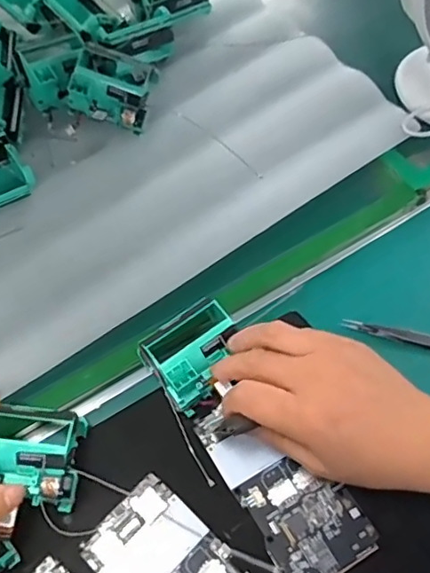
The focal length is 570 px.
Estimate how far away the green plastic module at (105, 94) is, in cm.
50.4
